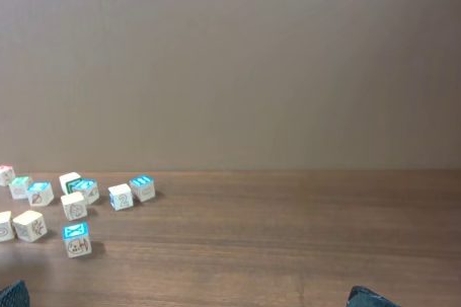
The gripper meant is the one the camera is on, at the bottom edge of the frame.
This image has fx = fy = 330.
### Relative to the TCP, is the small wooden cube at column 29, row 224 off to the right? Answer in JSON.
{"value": false}

